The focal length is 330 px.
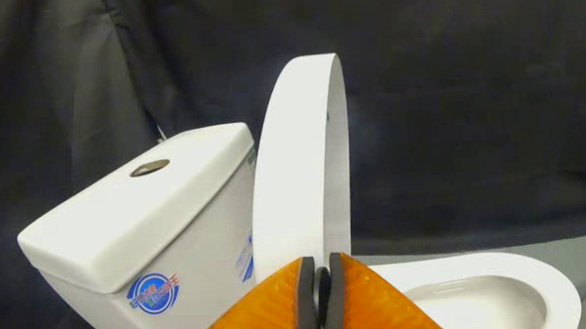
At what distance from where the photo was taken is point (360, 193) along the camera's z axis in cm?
98.4

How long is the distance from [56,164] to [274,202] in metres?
0.918

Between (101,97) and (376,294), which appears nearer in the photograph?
(376,294)

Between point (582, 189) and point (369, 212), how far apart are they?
82.8 cm

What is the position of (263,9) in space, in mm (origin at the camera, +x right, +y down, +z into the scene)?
(-87, -475, 781)

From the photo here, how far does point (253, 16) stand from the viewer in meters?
0.793

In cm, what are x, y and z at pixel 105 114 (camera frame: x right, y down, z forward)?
(-59.0, -16.1, 88.9)

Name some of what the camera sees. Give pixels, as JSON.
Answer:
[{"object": "tank", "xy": [173, 226]}, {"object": "round flush button", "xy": [150, 166]}, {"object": "white toilet lid", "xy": [301, 158]}]

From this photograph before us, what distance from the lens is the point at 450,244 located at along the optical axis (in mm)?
1038

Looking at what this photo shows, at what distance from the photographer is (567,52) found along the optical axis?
67.1cm

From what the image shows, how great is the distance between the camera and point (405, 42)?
2.504 ft

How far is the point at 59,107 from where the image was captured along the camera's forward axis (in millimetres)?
757

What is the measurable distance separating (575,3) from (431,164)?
0.788m

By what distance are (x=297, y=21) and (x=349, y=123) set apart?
0.353m

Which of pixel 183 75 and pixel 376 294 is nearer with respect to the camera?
pixel 376 294

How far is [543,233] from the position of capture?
94.7 centimetres

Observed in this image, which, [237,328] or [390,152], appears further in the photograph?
[390,152]

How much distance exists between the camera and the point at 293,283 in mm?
122
